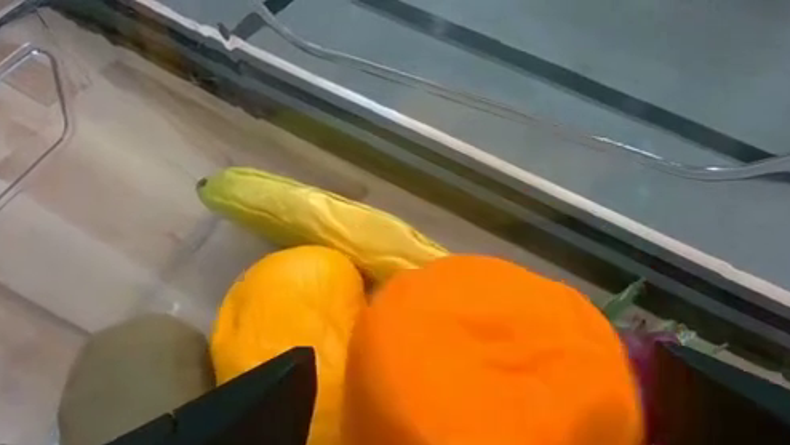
If the corn cob at pixel (x=323, y=216) tows the brownish fruit at pixel (x=131, y=376) behind it, which way is the pair heading in the image, left or right?
right
Suppose the image were accidentally flipped horizontally. Would the brownish fruit at pixel (x=131, y=376) then show up to the left or right of the yellow fruit at pixel (x=282, y=322)?
right
